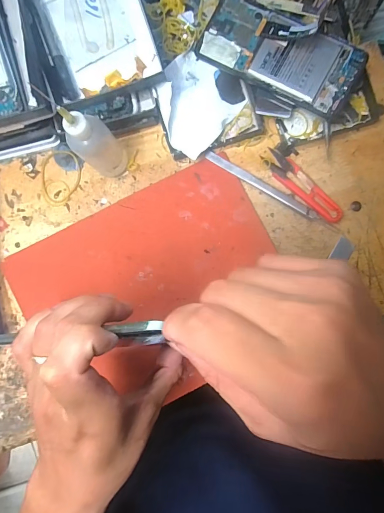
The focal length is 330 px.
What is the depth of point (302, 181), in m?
0.340
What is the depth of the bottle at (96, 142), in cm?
29.7
